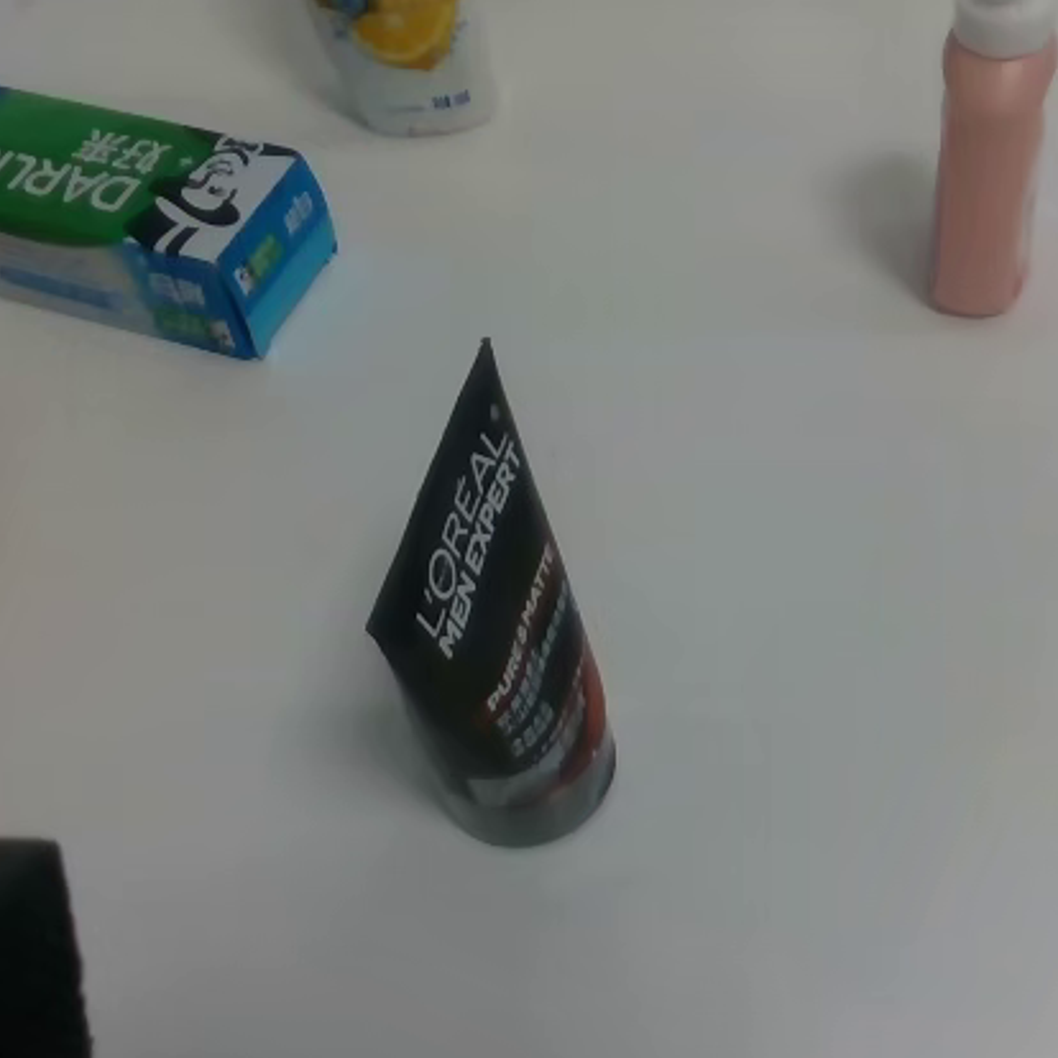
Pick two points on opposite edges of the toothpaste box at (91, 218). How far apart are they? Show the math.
Actual span ~ 6.9 cm
Edges: (71, 312), (115, 112)
Apparent span = sqrt((115 - 71)**2 + (312 - 112)**2) = 205 px
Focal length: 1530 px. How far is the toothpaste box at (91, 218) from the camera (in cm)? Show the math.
Distance from the camera = focal length * actual span / apparent span = 1530 * 6.9 / 205 = 51.5 cm
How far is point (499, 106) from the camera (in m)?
0.579
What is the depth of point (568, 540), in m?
0.451
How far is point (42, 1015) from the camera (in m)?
0.112
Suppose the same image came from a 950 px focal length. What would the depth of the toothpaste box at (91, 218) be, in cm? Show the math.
Distance from the camera = focal length * actual span / apparent span = 950 * 6.9 / 205 = 32.0 cm
